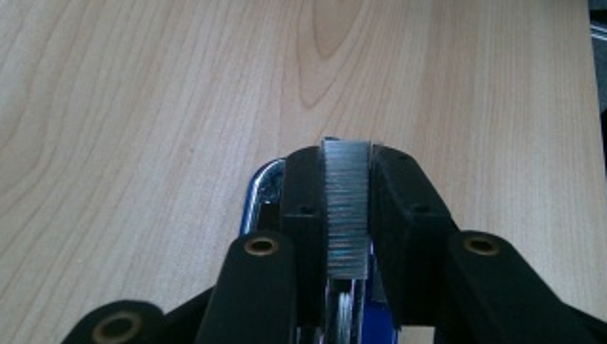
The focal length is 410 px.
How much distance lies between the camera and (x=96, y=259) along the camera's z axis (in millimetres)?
141

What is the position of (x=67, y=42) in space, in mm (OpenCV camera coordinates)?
(-102, -56, 175)

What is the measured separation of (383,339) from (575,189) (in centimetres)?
12.1

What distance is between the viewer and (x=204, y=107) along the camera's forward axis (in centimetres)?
17.0

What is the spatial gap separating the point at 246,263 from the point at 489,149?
14.4 cm

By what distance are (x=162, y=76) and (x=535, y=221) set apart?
0.542 feet

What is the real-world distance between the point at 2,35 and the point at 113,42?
0.046 m

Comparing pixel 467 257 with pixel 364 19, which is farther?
pixel 364 19

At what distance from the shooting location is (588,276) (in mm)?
160

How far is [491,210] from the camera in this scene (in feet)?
0.546

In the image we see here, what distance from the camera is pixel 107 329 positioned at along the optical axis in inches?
2.31

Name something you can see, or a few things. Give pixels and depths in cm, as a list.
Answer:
- stapler (377, 339): 10.8 cm

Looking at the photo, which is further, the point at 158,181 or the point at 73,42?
the point at 73,42

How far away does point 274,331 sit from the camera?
0.179 ft

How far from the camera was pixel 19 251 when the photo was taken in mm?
139

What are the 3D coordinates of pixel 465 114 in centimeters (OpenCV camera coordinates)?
(7.2, -2.6, 18.4)

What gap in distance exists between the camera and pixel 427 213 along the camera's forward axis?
7.5 cm

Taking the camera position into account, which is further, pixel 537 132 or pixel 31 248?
pixel 537 132
